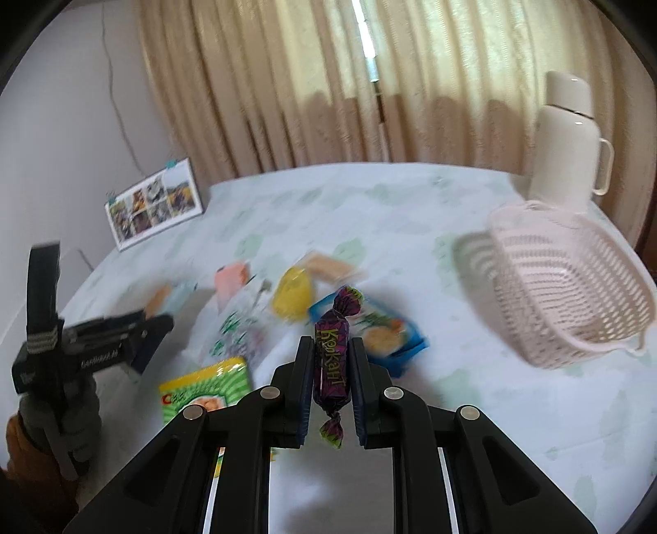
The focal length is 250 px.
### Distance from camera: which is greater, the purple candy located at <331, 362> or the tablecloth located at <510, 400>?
The tablecloth

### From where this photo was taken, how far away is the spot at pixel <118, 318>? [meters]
Roughly 0.200 m

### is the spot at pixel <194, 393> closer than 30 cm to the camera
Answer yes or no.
Yes

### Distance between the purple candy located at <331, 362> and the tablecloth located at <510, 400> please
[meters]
Roughly 0.144 m

